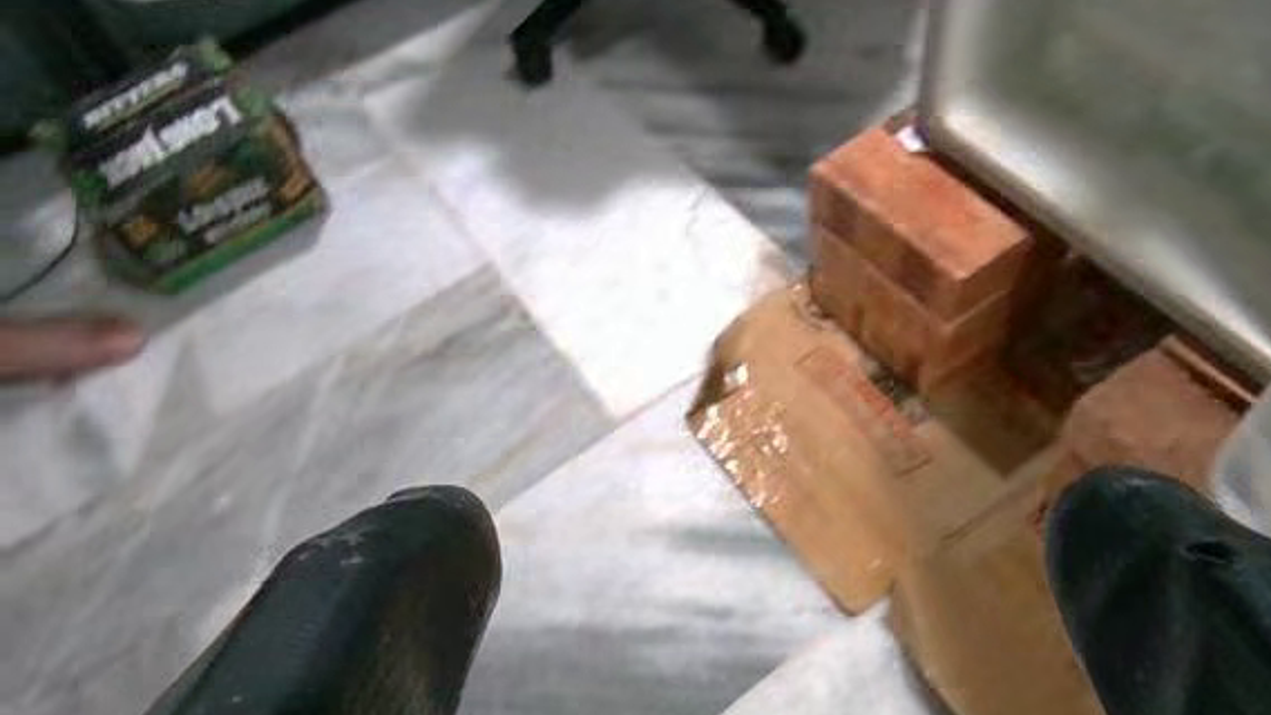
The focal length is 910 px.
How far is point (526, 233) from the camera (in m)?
1.125
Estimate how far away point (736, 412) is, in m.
0.958
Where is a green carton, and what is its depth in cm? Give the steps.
Location: (193, 161)
Edges: (85, 218), (285, 119)
Apparent span = √((285 - 85)² + (218 - 119)²) = 223 px
Real span ≈ 24.6 cm
Depth = focal length × real span / apparent span = 910 × 24.6 / 223 = 100.4 cm
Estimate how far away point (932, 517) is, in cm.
87.9
